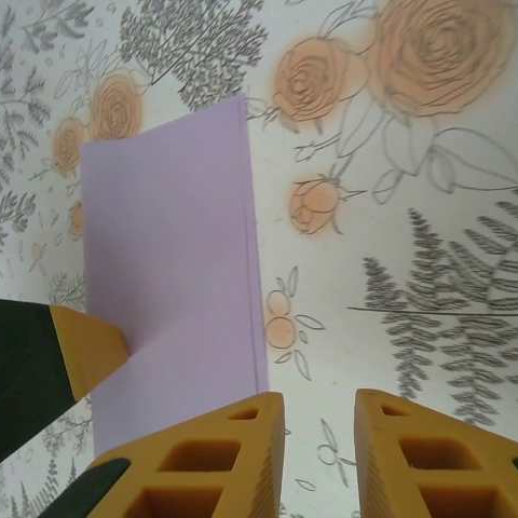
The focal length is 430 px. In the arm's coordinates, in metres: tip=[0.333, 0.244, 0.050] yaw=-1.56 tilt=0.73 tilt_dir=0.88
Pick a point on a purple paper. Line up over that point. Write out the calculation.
Purple paper: at (171, 250)
Going straight down, the gripper lands at: (389, 374)
Error right in the image ≈ -0.095 m
Error up in the image ≈ 0.036 m
Image right, in the arm's axes = (cos(yaw), sin(yaw)) = (cos(-1.56), sin(-1.56)) = (0.011, -1.000)
Image up, in the arm's axes = (-sin(yaw), cos(yaw)) = (1.000, 0.011)
Move = error right × image right + error up × image up = -0.095 × (0.011, -1.000) + 0.036 × (1.000, 0.011) = (0.035, 0.095) m
Goal = tip + move = (0.333, 0.244) + (0.035, 0.095) = (0.368, 0.339) m
Length of the move = √(0.035² + 0.095²) = 0.101 m
Lined up before the move (within 0.02 m)? 0.101 ≥ 0.02, so no
